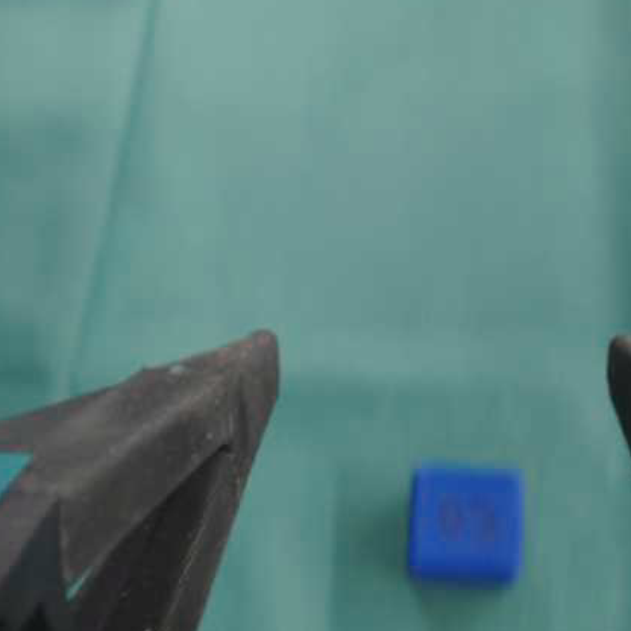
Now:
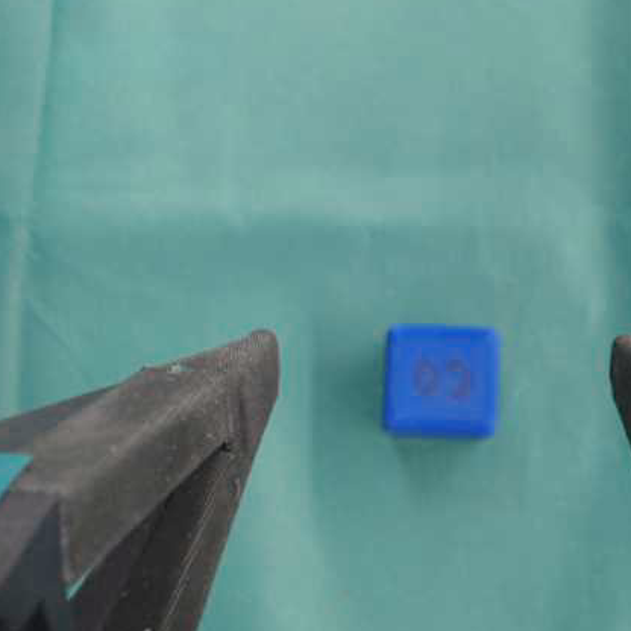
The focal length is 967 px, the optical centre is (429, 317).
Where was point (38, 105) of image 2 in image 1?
[86, 267]
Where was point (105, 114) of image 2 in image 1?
[148, 276]
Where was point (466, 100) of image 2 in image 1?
[486, 267]
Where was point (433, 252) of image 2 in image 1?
[455, 405]
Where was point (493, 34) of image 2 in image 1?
[510, 209]
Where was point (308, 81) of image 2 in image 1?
[339, 248]
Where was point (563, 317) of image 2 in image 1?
[583, 468]
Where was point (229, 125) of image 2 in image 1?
[264, 286]
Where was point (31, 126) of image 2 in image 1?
[77, 286]
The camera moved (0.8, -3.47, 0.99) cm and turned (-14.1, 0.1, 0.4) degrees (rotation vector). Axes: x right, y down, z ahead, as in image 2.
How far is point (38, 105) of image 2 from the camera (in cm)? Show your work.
In image 1: (86, 267)
Lens distortion: small
With the camera's turn undone = (86, 267) rotated by (14.1, -0.1, -0.4) degrees = (68, 23)
Parallax in y = 23 − 105 = -82 px
Pixels from centre = 23 − 317 = -294 px
Depth = (focal length × move down − pixels from centre × move ahead) / parallax = (967 × (-3.47) − (-294) × 0.99) / (-82) = (-3355.49 − (-291.06)) / (-82) = -3064.43 / (-82) = 37.4 cm
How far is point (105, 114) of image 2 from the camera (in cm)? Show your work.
In image 1: (148, 276)
Lens distortion: small
With the camera's turn undone = (148, 276) rotated by (14.1, -0.1, -0.4) degrees = (133, 32)
Parallax in y = 32 − 114 = -82 px
Pixels from centre = 32 − 317 = -285 px
Depth = (focal length × move down − pixels from centre × move ahead) / parallax = (967 × (-3.47) − (-285) × 0.99) / (-82) = (-3355.49 − (-282.15)) / (-82) = -3073.34 / (-82) = 37.5 cm
